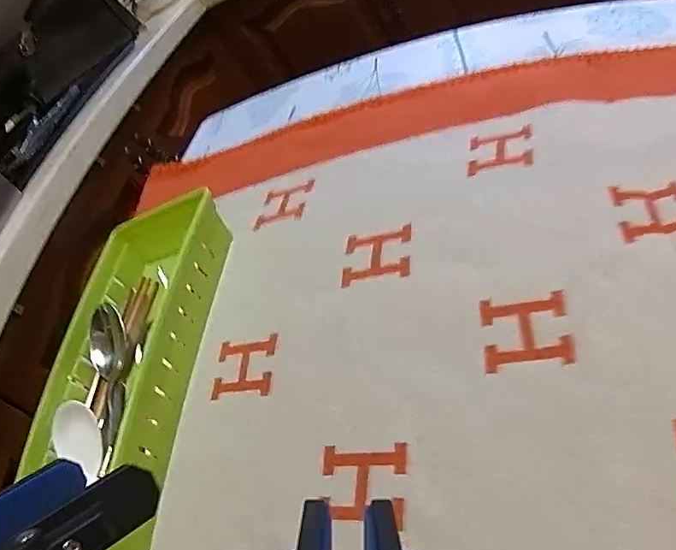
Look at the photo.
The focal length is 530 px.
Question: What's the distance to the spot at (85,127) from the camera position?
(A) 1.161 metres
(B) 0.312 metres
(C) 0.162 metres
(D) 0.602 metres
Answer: D

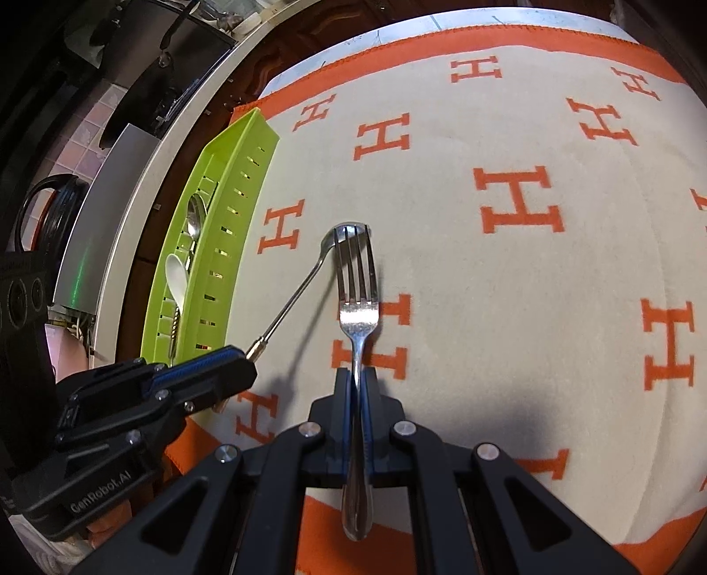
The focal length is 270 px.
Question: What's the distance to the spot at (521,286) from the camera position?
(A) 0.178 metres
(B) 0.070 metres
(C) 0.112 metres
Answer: C

